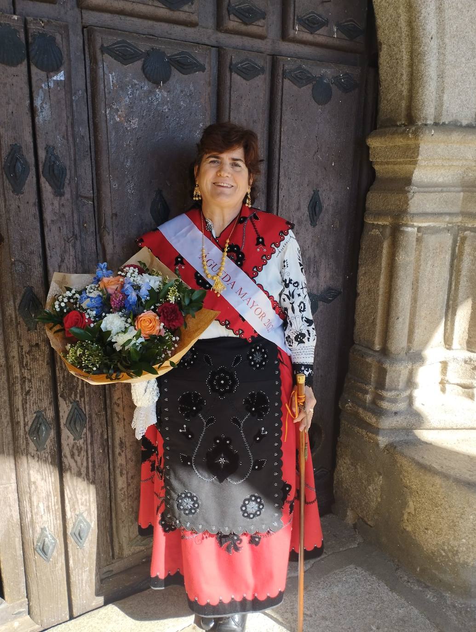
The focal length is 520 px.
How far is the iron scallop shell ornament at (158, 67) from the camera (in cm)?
185.9
